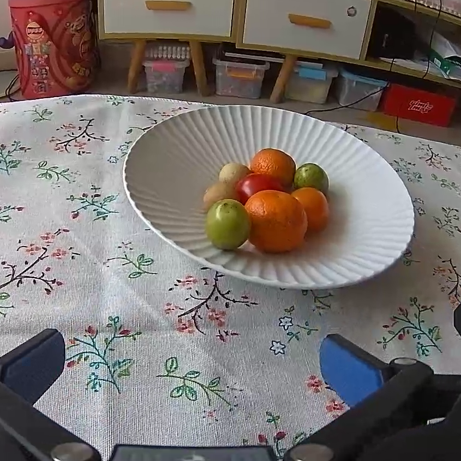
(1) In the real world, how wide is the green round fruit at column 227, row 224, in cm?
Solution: 2.6 centimetres
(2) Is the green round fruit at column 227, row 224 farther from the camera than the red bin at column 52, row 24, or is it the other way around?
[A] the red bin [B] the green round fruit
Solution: A
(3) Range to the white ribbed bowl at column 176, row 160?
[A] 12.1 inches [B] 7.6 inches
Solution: A
